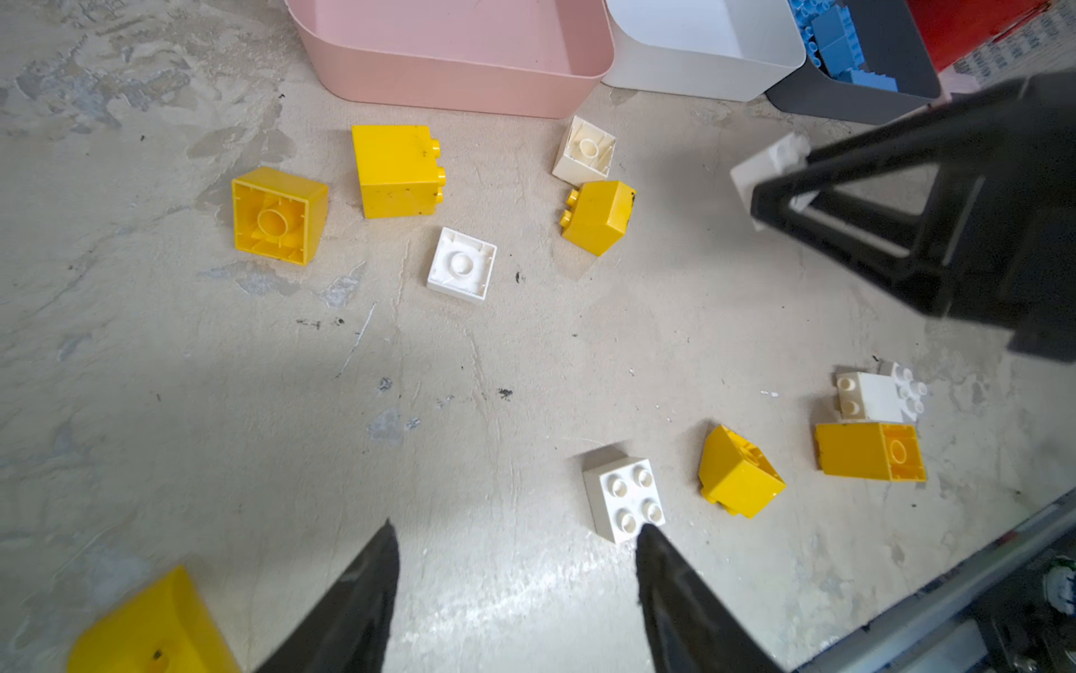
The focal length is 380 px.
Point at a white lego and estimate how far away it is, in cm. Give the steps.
Position in the image: (622, 489)
Edge pixels: (591, 509), (657, 490)
Size in pixels = √((657 - 591)² + (509 - 490)²) = 69 px
True size ≈ 3.6 cm
Distance = focal length × true size / size in pixels = 380 × 3.6 / 69 = 19.8 cm
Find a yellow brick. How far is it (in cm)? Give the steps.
Position in the image: (401, 176)
Edge pixels: (358, 172), (439, 167)
Size in pixels = √((439 - 358)² + (172 - 167)²) = 81 px
True size ≈ 3.9 cm
Distance = focal length × true size / size in pixels = 380 × 3.9 / 81 = 18.3 cm
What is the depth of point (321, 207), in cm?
19.1
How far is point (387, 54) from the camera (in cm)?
19.1
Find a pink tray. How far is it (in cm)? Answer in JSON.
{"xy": [487, 40], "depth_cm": 26.2}
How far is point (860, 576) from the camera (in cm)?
24.9
